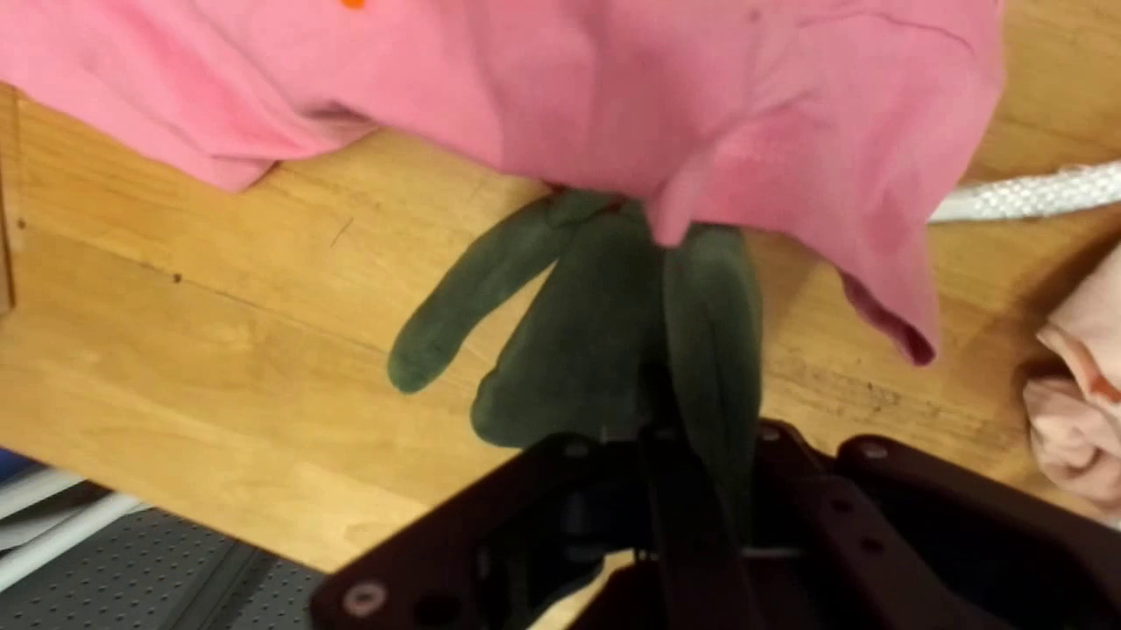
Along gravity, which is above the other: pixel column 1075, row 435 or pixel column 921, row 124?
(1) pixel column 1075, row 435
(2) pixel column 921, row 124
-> (2) pixel column 921, row 124
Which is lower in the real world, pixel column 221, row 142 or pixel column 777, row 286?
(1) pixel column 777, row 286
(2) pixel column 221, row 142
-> (1) pixel column 777, row 286
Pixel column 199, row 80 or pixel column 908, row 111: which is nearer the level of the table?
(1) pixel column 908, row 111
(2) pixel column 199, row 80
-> (2) pixel column 199, row 80
